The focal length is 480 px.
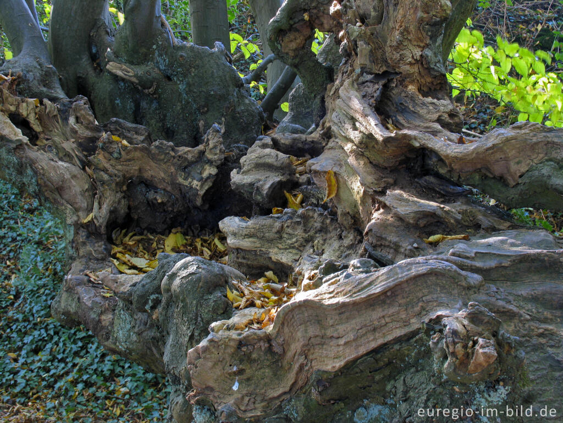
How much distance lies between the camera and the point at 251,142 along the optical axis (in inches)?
194

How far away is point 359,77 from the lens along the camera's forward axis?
12.0 ft

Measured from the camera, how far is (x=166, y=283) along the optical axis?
2.76m

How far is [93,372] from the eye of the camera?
4262 millimetres

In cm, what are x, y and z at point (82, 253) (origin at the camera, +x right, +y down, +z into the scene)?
(-169, 35, 410)

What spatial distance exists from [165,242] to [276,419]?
8.56 ft

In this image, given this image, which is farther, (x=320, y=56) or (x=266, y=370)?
(x=320, y=56)

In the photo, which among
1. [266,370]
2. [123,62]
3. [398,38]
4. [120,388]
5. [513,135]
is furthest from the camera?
[123,62]

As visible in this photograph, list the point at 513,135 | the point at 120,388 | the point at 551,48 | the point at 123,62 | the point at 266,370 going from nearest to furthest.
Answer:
the point at 266,370 < the point at 513,135 < the point at 120,388 < the point at 123,62 < the point at 551,48

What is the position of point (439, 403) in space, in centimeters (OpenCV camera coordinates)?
(60, 73, 183)

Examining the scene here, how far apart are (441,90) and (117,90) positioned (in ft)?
10.8

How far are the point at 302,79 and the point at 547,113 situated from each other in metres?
3.19

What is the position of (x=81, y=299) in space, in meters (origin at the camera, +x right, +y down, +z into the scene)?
(-1.53, 0.67, 3.69)

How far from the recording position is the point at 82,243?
13.6 feet

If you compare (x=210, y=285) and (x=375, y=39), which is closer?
(x=210, y=285)

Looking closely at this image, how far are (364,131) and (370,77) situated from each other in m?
0.64

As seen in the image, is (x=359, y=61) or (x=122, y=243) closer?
(x=359, y=61)

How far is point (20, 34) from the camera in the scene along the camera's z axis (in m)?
5.31

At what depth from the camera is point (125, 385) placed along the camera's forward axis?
4145mm

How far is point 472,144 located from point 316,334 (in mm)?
1466

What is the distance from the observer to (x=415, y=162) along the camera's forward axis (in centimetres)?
312

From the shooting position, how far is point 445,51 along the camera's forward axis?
15.8ft

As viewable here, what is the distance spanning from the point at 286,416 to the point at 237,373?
0.92 ft
